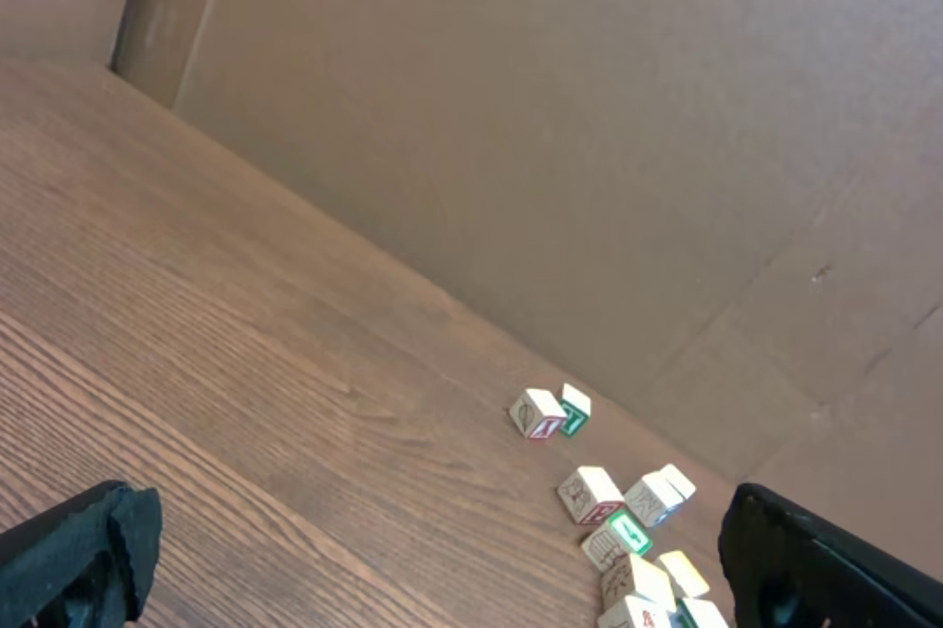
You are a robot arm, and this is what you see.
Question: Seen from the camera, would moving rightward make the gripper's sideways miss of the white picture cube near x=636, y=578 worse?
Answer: No.

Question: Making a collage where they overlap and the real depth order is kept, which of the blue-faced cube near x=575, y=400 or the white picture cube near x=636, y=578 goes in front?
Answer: The white picture cube.

